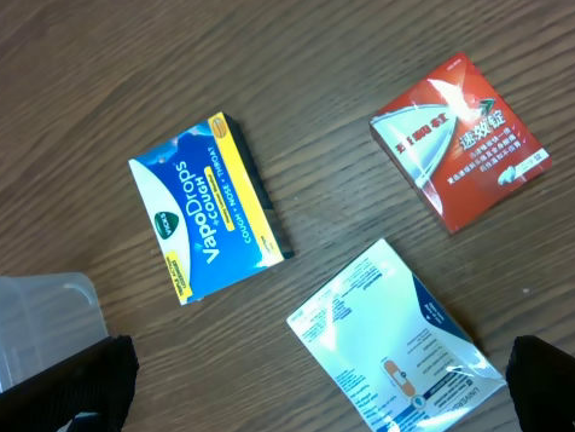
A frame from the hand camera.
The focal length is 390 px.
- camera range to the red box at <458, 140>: 23 centimetres
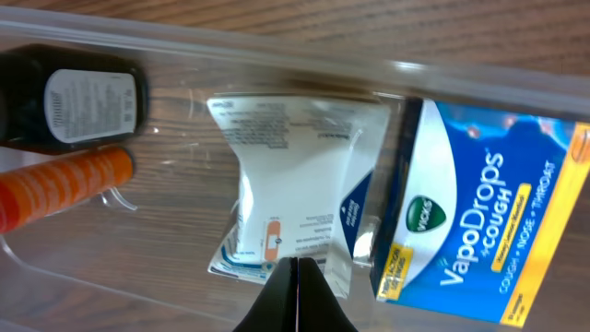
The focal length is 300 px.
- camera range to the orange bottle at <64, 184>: 16 centimetres
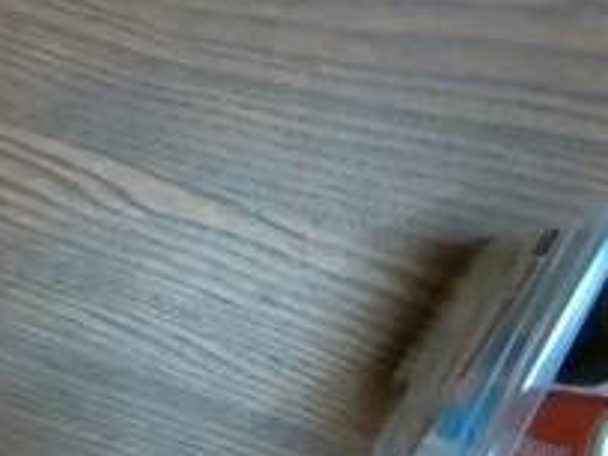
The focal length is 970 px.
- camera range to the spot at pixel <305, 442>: 37 centimetres
